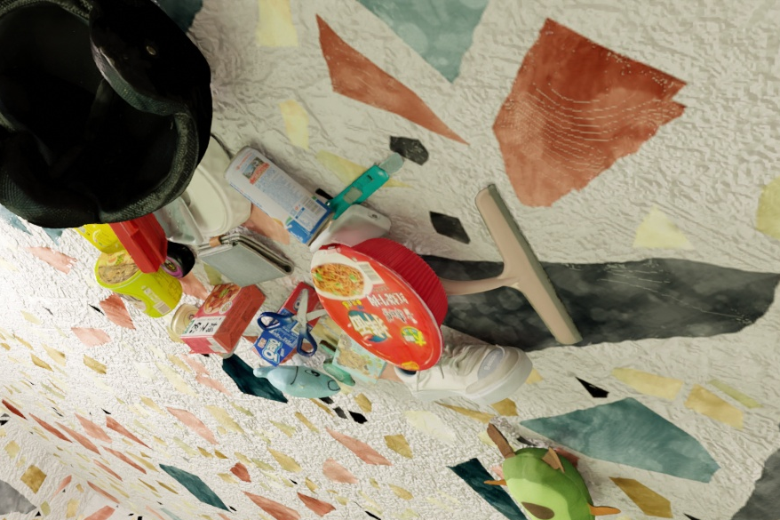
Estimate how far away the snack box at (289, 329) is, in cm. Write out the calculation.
Opposite edges: (261, 357), (324, 309)
Physical size: about 12.3 cm
Apparent size = sqrt((324 - 261)^2 + (357 - 309)^2) = 79 px
Focal length: about 820 px
Distance = focal length * physical size / apparent size = 820 * 12.3 / 79 = 127.7 cm
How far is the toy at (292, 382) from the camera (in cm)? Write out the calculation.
Opposite edges: (255, 375), (340, 384)
Physical size: about 14.2 cm
Apparent size = sqrt((340 - 255)^2 + (384 - 375)^2) = 85 px
Distance = focal length * physical size / apparent size = 820 * 14.2 / 85 = 137.0 cm
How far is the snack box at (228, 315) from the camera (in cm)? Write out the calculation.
Opposite edges: (248, 285), (202, 354)
Physical size: about 13.1 cm
Apparent size = sqrt((248 - 202)^2 + (354 - 285)^2) = 83 px
Distance = focal length * physical size / apparent size = 820 * 13.1 / 83 = 129.4 cm
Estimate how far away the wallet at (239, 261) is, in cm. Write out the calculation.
Opposite edges: (198, 250), (293, 269)
Physical size: about 14.1 cm
Apparent size = sqrt((293 - 198)^2 + (269 - 250)^2) = 97 px
Distance = focal length * physical size / apparent size = 820 * 14.1 / 97 = 119.2 cm
